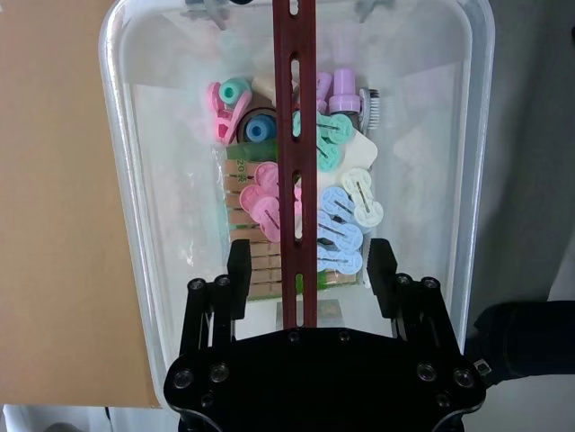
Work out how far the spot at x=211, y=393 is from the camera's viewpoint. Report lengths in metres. 0.104 m
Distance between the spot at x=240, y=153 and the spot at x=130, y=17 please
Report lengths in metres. 0.129 m
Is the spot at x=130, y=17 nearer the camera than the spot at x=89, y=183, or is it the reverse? the spot at x=130, y=17
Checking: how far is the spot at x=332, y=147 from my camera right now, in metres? 0.266 m
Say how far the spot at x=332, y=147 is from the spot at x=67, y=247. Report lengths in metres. 0.341 m
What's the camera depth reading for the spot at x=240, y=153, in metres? 0.290 m
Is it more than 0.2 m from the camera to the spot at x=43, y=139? yep
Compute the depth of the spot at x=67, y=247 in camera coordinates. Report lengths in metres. 0.415 m
